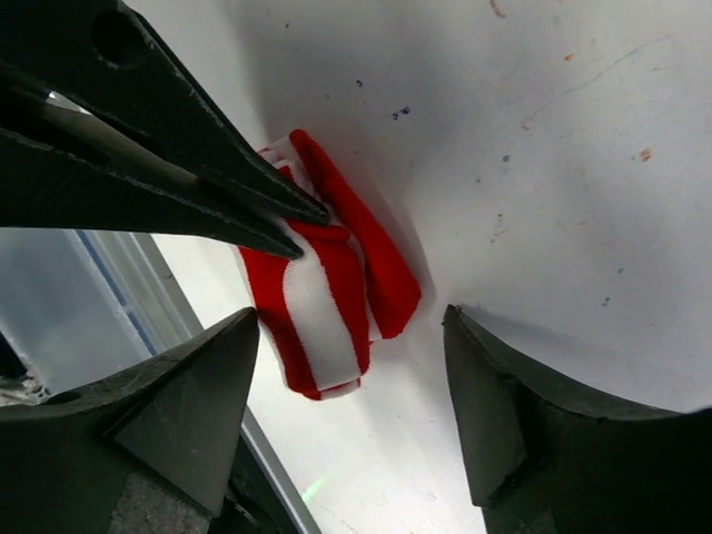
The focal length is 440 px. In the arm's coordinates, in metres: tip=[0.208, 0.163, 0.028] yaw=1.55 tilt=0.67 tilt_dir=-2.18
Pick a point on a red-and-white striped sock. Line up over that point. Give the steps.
Red-and-white striped sock: pixel (337, 299)
Spot straight below the gripper: (349, 319)
Offset right in the picture ~ 0.001 m
Offset up in the picture ~ 0.012 m
Picture right, in the arm's axes = (cos(yaw), sin(yaw)) = (cos(1.55), sin(1.55)) = (0.021, 1.000)
Picture up, in the arm's axes = (-sin(yaw), cos(yaw)) = (-1.000, 0.021)
Move = offset right * picture right + offset up * picture up = 0.001 * (0.021, 1.000) + 0.012 * (-1.000, 0.021) = (-0.012, 0.001) m
Target = tip + move = (0.208, 0.163) + (-0.012, 0.001) = (0.196, 0.164) m
Distance to move = sqrt((-0.012)**2 + 0.001**2) = 0.012 m
Already lined up (within 0.02 m)? 0.012 < 0.02, so yes
